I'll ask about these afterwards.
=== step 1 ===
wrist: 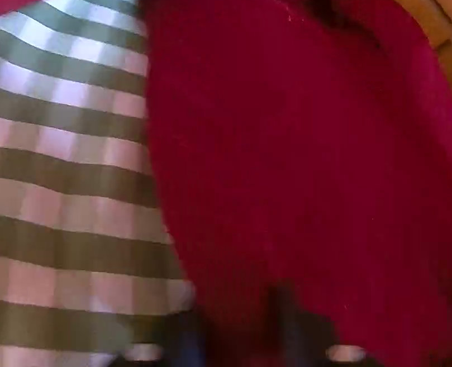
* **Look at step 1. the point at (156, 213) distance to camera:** 13 cm.
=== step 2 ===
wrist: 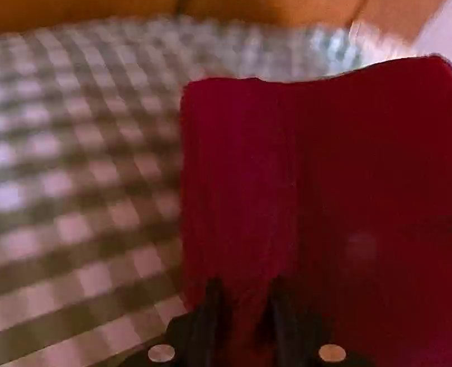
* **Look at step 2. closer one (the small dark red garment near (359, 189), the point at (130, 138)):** The small dark red garment near (359, 189).
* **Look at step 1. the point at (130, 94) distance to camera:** 15 cm.
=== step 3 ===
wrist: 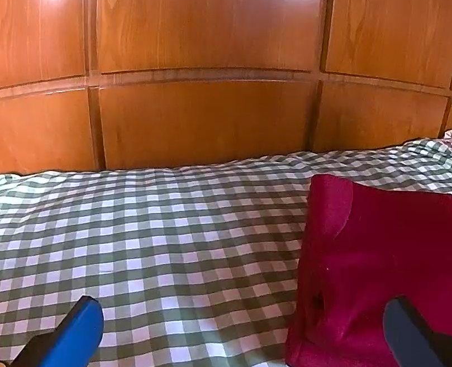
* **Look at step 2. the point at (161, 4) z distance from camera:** 37 cm.
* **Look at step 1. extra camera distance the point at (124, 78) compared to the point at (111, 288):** 5 cm.
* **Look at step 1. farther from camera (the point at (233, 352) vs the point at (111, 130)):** The point at (111, 130).
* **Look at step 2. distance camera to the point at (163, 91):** 26 cm.
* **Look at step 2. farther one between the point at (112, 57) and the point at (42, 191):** The point at (112, 57).
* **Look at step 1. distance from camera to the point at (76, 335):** 9 cm.
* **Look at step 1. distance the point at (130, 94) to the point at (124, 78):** 1 cm.
